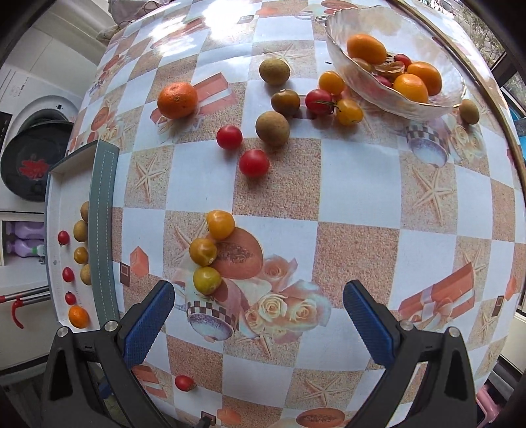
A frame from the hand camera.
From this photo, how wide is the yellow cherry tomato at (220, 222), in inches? ~0.8 in.
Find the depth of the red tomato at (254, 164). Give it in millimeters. ~136 mm.
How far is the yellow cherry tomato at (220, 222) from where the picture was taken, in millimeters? ~140 mm.
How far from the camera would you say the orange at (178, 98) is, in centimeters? ~14.1 cm.
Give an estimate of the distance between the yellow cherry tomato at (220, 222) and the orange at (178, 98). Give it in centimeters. ~11.6 cm.
